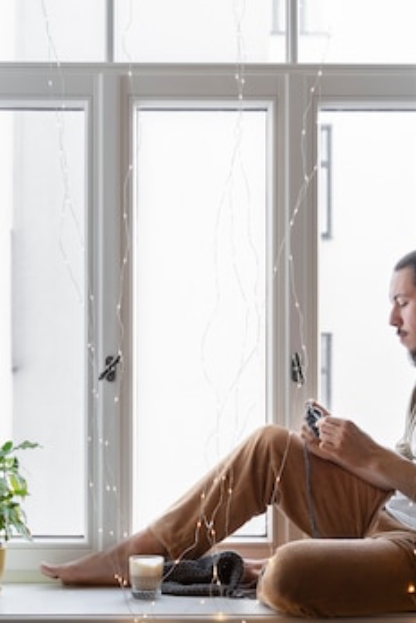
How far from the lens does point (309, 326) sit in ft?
7.90

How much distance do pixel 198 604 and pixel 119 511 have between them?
13.7 inches

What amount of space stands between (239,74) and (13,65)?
1.69 ft

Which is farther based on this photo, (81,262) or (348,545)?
(81,262)

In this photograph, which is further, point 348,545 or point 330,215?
point 330,215

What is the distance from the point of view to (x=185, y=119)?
8.12 ft

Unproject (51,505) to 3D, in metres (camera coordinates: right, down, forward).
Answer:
(-0.36, 0.45, 2.41)

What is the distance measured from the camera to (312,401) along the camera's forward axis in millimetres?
2265

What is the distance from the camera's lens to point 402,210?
2.46 metres

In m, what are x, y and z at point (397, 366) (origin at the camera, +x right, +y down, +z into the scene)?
(0.44, 0.13, 2.45)

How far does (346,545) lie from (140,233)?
0.87 m

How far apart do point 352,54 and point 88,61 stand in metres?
0.61

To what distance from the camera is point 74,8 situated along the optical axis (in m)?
2.45

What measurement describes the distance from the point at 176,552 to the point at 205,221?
765 mm

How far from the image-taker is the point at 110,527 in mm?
2365

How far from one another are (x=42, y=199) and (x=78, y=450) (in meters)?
0.59

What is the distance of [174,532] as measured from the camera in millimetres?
2217

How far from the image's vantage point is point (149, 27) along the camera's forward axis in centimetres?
246

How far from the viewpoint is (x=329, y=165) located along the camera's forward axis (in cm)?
245

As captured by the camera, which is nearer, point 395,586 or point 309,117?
point 395,586

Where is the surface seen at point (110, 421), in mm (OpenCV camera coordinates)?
(-223, 252, 2379)
